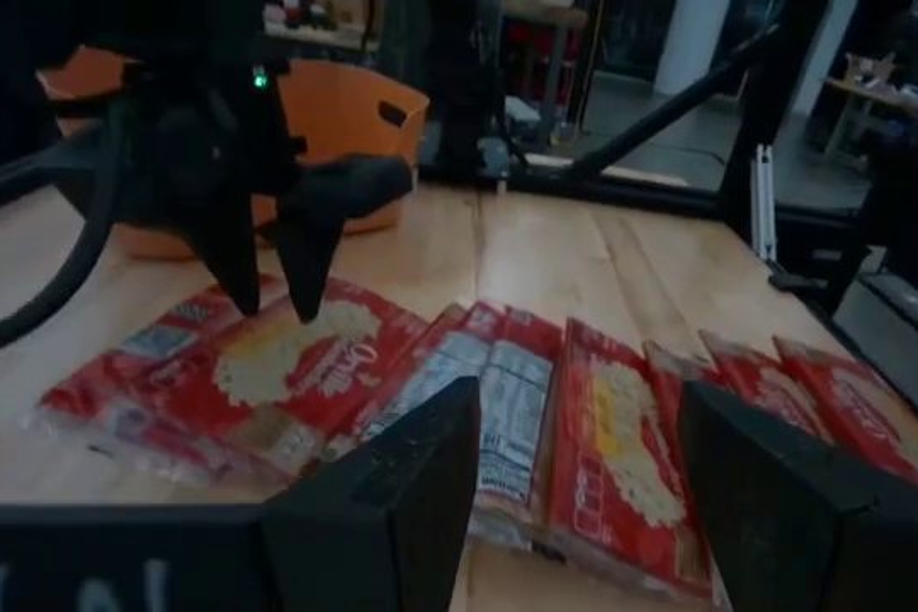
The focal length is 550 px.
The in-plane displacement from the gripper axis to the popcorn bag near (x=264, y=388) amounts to 163 mm to the left and 89 mm down.
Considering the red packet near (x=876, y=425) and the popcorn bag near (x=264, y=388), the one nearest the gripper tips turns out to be the popcorn bag.
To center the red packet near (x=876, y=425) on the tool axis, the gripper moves 215 mm to the right and 141 mm down.
